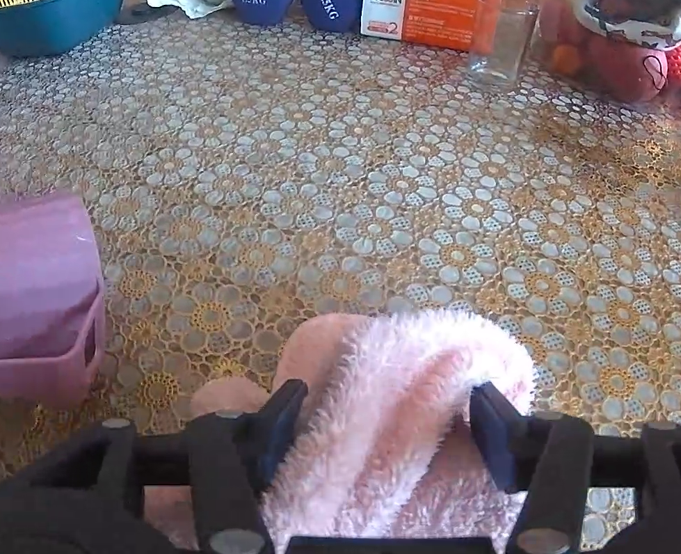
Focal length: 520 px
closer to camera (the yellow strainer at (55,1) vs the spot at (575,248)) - The spot at (575,248)
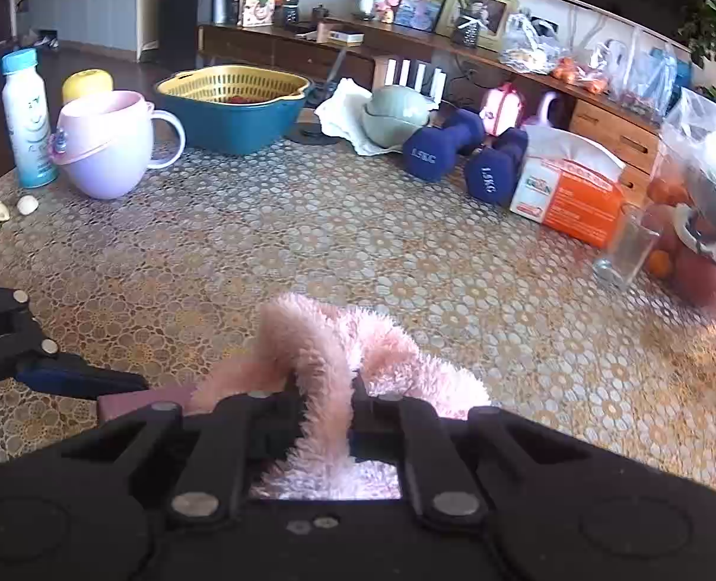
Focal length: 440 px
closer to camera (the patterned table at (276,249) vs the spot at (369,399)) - The spot at (369,399)
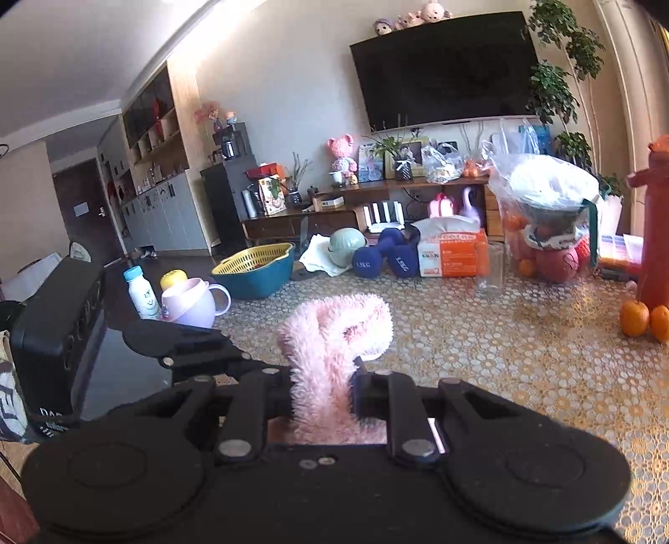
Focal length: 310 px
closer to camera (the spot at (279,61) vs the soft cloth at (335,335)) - The soft cloth at (335,335)
